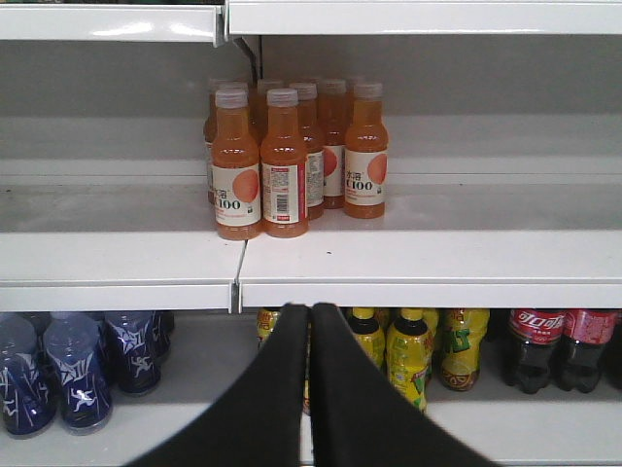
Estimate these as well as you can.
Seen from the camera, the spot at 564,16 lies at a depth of 0.442m.
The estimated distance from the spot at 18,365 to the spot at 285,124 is 0.502m.
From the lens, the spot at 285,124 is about 0.618m away.
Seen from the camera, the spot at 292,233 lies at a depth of 0.666m.
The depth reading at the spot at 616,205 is 0.774m.
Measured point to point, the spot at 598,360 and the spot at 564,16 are 0.572m apart.
